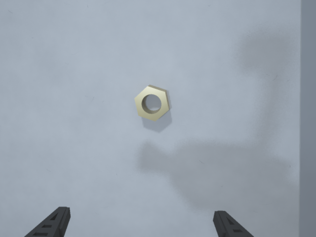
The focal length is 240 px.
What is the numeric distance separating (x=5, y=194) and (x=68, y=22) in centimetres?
29.1

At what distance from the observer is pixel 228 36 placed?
28.1cm

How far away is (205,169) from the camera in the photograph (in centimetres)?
32.4

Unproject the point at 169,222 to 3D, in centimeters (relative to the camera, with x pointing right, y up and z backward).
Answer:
(1.7, -15.3, -35.0)

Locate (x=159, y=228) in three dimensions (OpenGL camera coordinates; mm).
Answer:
(1, -163, -354)

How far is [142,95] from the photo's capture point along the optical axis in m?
0.287

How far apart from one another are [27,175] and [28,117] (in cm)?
9.6

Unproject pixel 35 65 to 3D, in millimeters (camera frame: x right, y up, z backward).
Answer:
(-168, 72, -313)

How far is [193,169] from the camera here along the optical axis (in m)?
0.326

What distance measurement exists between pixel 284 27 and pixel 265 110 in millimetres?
94

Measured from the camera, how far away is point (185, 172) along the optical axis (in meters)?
0.328

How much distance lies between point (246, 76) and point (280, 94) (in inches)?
1.76

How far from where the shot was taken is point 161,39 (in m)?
0.289

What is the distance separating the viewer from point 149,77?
30.2cm

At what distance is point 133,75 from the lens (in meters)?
0.303

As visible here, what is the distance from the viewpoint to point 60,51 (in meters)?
0.305
